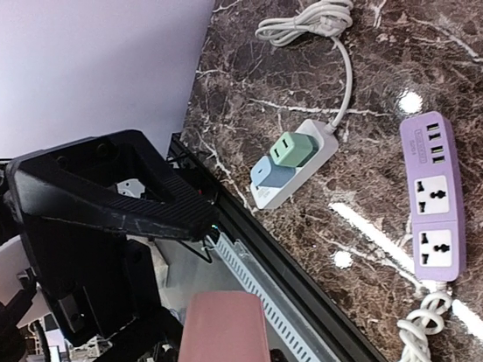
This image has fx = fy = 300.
Would a leftward swipe starting at the white power strip at (269,197), as seen by the camera, head toward the purple power strip at (427,133)?
no
Does hugging the right side of the frame give more or less clearance from the purple power strip at (427,133) than hugging the left side?
less
If the two objects were actually the same size, which would look smaller in the image, the white power strip at (269,197) or the purple power strip at (427,133)?
the white power strip
